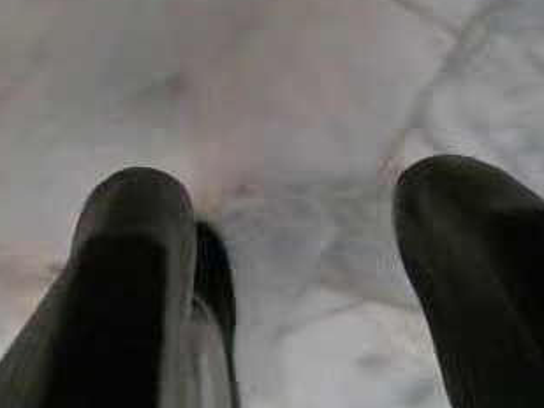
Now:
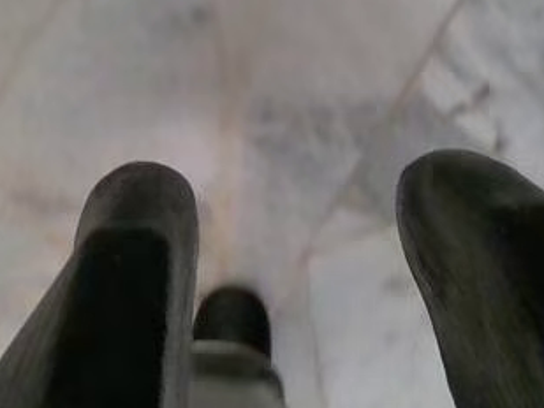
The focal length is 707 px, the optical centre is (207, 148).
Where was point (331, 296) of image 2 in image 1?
[304, 374]
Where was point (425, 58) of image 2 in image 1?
[404, 134]
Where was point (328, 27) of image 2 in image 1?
[306, 100]
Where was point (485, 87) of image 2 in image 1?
hidden
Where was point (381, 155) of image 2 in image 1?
[356, 232]
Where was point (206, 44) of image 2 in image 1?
[181, 116]
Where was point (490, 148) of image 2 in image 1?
hidden
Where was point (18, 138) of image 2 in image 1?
out of view
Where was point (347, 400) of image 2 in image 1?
out of view
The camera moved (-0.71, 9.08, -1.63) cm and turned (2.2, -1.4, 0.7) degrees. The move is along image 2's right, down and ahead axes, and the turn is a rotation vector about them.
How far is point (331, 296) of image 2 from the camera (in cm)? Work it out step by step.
Match in image 1: (304, 374)
Lens distortion: small
Without the rotation = (304, 374) rotated by (-2.2, 1.4, -0.7) degrees = (326, 404)
Parallax in y = 404 - 296 = 108 px
Pixels from centre = 404 - 148 = 256 px
Depth = (focal length * move down - pixels from centre * move ahead) / parallax = (707 * 9.08 - 256 * (-1.63)) / 108 = (6419.56 - (-417.28)) / 108 = 6836.84 / 108 = 63.3 cm
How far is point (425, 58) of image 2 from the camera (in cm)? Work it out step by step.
Match in image 1: (404, 134)
Lens distortion: small
Without the rotation = (404, 134) rotated by (-2.2, 1.4, -0.7) degrees = (423, 159)
Parallax in y = 159 - 58 = 101 px
Pixels from centre = 159 - 148 = 11 px
Depth = (focal length * move down - pixels from centre * move ahead) / parallax = (707 * 9.08 - 11 * (-1.63)) / 101 = (6419.56 - (-17.93)) / 101 = 6437.49 / 101 = 63.7 cm
